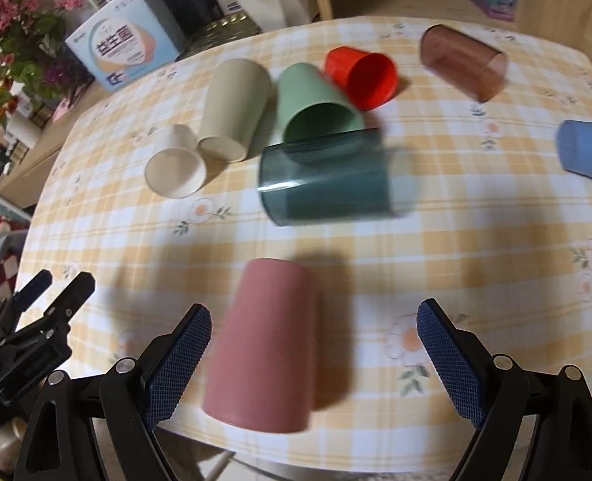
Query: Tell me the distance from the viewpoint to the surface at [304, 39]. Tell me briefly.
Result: Roughly 36.1 cm from the viewpoint.
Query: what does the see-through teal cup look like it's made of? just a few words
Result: clear tinted plastic or glass
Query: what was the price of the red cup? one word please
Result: unknown
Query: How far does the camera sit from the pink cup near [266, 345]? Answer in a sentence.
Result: That's 14.7 cm.
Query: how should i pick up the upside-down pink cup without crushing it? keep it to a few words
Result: grip its sides gently
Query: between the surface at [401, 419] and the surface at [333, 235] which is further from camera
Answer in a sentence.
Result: The more distant is the surface at [333, 235].
